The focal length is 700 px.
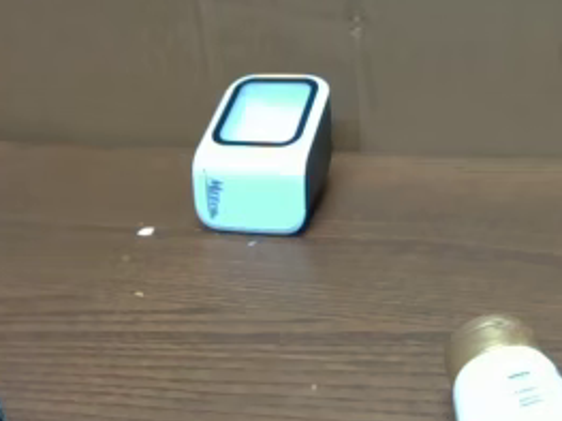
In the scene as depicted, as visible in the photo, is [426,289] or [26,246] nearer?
[426,289]

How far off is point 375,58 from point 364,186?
12.2 centimetres

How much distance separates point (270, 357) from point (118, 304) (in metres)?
0.126

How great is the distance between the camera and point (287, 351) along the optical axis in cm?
41.1

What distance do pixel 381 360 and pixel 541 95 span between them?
31.4cm

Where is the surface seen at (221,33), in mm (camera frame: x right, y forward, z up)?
(-56, 665, 170)

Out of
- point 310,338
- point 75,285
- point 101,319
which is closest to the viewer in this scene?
point 310,338

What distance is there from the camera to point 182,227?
1.855ft

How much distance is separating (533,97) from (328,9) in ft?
0.650

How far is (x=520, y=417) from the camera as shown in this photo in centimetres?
28.4

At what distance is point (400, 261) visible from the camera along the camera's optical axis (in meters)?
0.481

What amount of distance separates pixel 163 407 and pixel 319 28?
37.8 cm

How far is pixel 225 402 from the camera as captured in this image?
1.246 ft

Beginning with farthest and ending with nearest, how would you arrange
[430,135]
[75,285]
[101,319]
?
[430,135] → [75,285] → [101,319]

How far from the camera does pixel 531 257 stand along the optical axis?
0.466 metres

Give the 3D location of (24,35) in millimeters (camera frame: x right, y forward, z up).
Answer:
(-268, 746, 185)

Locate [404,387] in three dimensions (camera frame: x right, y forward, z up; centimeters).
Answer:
(6.7, 37.1, -9.5)

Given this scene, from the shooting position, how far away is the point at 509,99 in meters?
0.594

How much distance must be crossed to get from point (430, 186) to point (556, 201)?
0.103 m

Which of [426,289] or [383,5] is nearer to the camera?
[426,289]

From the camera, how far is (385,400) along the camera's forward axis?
36.4 cm

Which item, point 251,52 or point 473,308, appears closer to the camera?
point 473,308

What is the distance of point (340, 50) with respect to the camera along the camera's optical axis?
2.066ft
